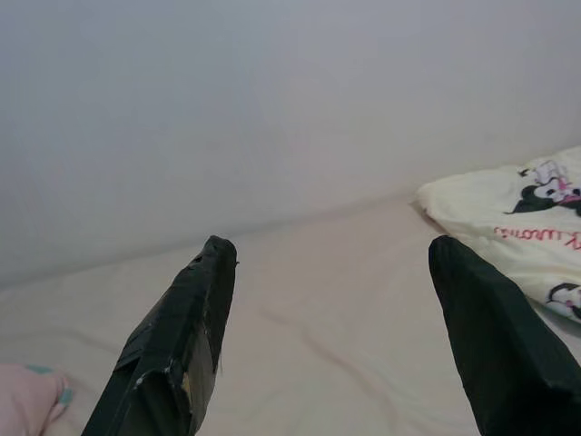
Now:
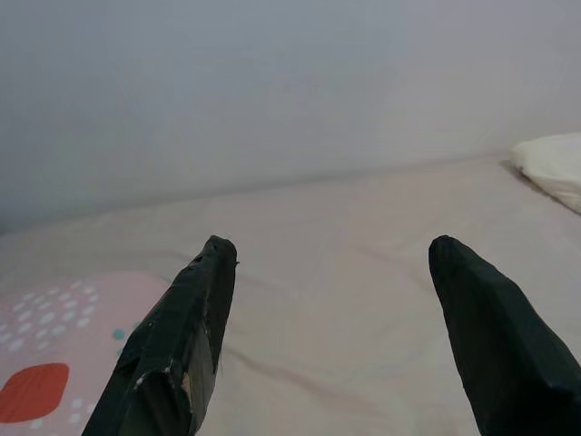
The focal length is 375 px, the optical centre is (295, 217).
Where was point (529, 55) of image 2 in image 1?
[420, 104]
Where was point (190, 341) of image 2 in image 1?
on the gripper
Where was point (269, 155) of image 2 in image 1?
[178, 215]
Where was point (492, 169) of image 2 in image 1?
[402, 211]
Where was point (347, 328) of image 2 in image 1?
[230, 401]
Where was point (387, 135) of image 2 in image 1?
[295, 187]
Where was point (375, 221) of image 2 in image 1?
[281, 276]
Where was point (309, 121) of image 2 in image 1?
[213, 180]
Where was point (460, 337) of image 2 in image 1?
on the gripper
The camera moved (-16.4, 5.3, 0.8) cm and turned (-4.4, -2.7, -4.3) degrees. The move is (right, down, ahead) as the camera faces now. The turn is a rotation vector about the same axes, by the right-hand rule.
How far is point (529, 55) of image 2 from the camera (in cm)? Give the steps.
In image 1: (420, 104)
Lens distortion: small
Without the rotation = (420, 104) rotated by (4.4, 2.7, 4.3) degrees = (453, 80)
Disparity in x = 453 - 529 = -76 px
Pixels from centre = 453 - 295 = 158 px
Depth = (focal length × move right - pixels from centre × move ahead) / disparity = (375 × (-16.4) - 158 × 0.8) / (-76) = (-6150 - 126.4) / (-76) = -6276.4 / (-76) = 82.6 cm
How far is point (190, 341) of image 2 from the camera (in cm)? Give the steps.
In image 1: it moves with the camera, so can't triangulate
Depth by eye ≈ 6.7 cm
